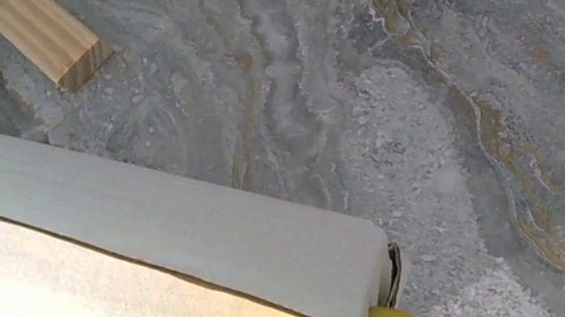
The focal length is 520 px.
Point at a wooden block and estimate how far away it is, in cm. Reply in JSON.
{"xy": [47, 34], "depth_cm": 25.1}
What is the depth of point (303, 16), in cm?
25.9
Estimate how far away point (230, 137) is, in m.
0.245
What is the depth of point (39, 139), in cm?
25.2
